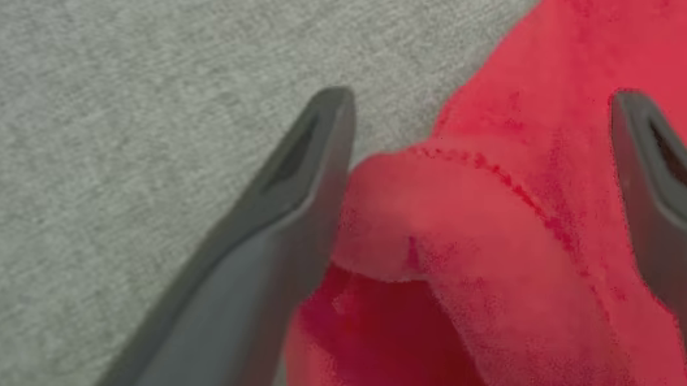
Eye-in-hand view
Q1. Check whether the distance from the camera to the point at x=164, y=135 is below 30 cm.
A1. Yes.

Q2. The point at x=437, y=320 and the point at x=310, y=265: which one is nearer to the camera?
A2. The point at x=310, y=265.

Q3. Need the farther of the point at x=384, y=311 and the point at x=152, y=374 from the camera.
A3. The point at x=384, y=311.

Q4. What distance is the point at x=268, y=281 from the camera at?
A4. 7.8 cm.

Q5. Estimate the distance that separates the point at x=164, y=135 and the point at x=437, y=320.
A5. 5.8 cm.

